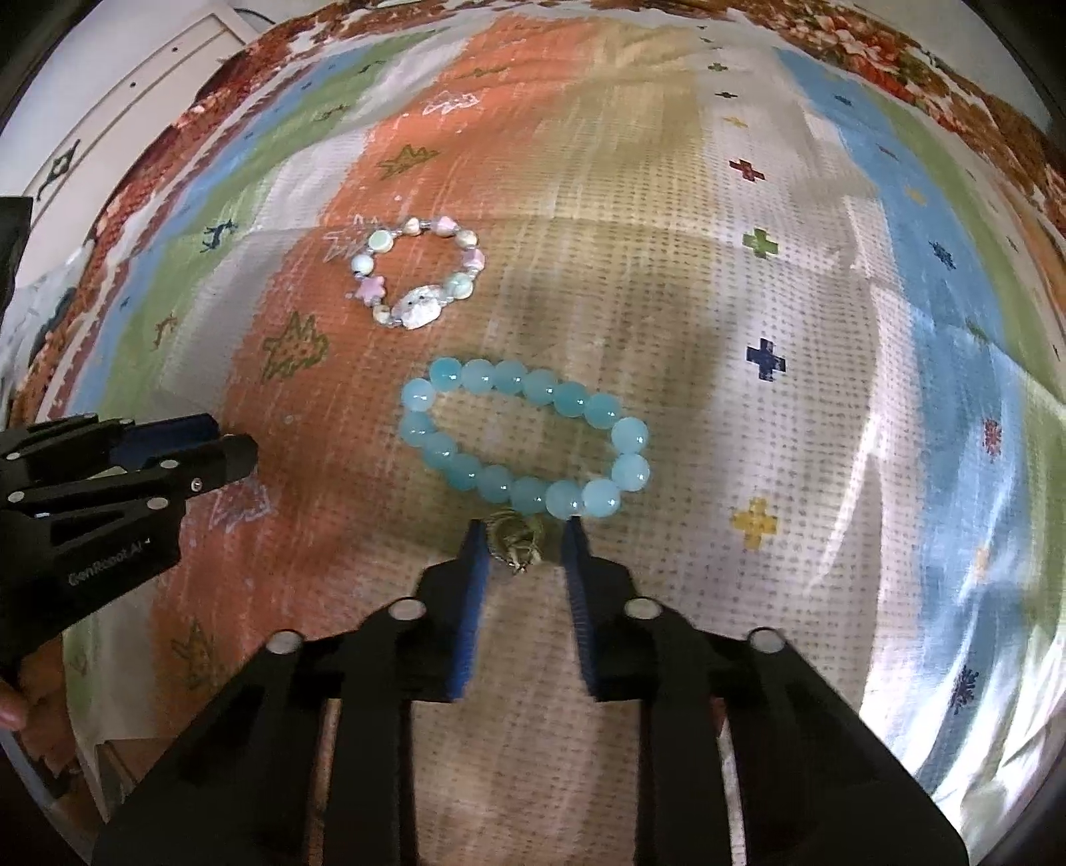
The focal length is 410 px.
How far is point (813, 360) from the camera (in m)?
0.123
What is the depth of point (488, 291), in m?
0.151
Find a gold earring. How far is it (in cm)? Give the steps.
Pixel: (514, 537)
Endpoints: (512, 509), (521, 572)
Size in the image = √((521 − 512)² + (572 − 509)²) = 64 px
Physical size ≈ 1.9 cm
Distance = focal length × physical size / size in the image = 410 × 1.9 / 64 = 12.2 cm
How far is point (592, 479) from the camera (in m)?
0.123
